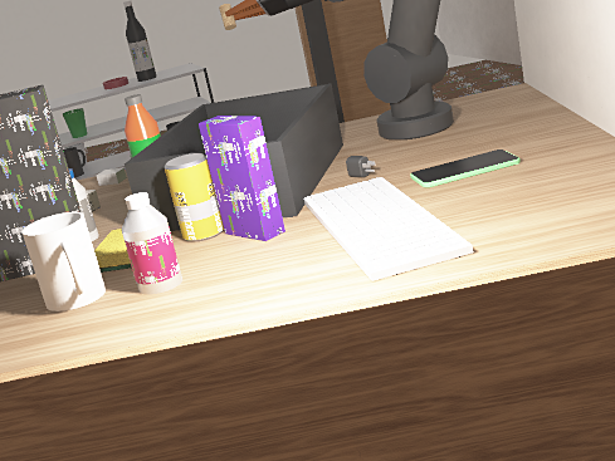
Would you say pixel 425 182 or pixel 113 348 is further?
pixel 425 182

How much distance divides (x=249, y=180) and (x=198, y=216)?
11.9 centimetres

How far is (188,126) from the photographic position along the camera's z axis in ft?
5.487

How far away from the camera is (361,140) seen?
5.747 feet

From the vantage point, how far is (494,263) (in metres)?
1.089

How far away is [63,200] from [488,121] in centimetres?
78.3

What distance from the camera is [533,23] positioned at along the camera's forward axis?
1.763 m

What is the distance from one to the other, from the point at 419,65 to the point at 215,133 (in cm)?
49.6

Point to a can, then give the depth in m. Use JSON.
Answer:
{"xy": [194, 197], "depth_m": 1.354}

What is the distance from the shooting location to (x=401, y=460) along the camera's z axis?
33.57 inches

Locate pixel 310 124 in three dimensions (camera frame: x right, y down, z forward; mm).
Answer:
(4, -175, 1528)

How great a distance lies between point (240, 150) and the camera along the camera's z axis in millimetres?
1281

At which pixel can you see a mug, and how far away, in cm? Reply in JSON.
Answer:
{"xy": [64, 261], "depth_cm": 120.1}

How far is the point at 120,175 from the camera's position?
5.999 ft

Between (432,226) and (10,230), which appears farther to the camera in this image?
(10,230)

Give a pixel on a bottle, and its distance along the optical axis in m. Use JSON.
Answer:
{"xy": [150, 246], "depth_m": 1.193}

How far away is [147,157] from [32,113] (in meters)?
0.229

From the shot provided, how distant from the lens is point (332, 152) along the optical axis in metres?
1.656

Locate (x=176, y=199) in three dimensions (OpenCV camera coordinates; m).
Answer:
(-0.195, -0.047, 1.364)

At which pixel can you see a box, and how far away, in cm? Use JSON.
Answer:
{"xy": [242, 176], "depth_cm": 130.2}
